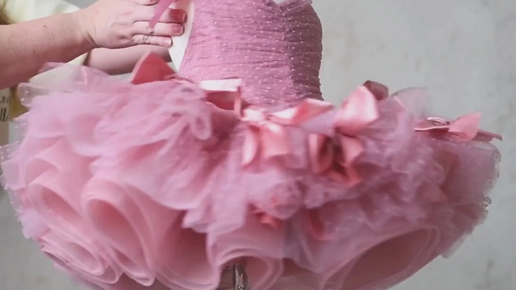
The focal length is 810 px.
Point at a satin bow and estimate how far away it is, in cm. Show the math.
Location: (344, 138)
Endpoints: (327, 175), (367, 89)
Size in the image = √((367 − 327)² + (175 − 89)²) = 95 px
Actual size ≈ 14.0 cm
Depth = focal length × actual size ÷ size in the image = 810 × 14.0 ÷ 95 = 119.4 cm
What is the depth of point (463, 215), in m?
1.360
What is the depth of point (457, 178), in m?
1.308
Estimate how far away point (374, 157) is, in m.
1.198
